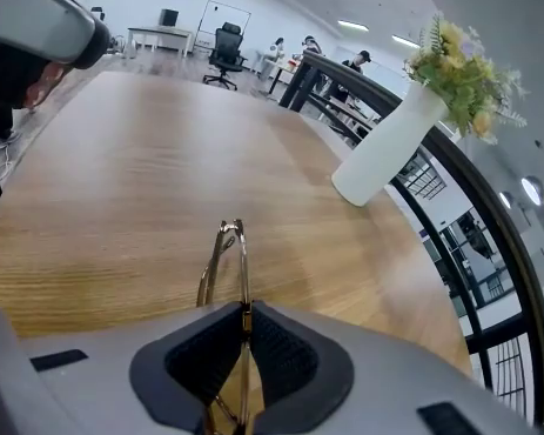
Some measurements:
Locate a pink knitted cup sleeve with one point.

no pink knitted cup sleeve visible

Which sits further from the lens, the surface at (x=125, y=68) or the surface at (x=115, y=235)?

surface at (x=125, y=68)

